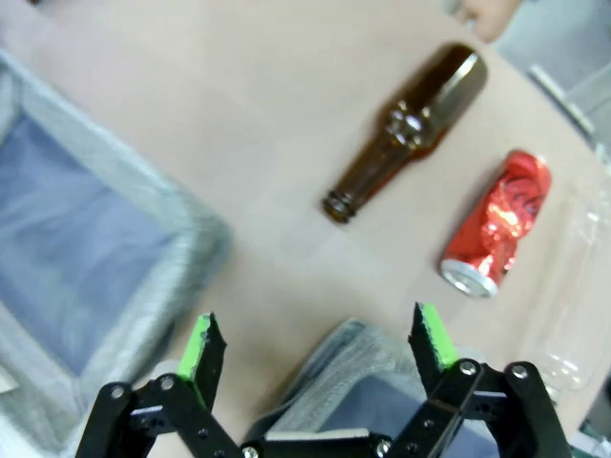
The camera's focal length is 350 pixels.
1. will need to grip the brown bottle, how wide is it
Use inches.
1.8 inches
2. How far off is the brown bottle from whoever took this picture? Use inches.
9.6 inches
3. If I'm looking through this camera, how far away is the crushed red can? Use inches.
9.6 inches
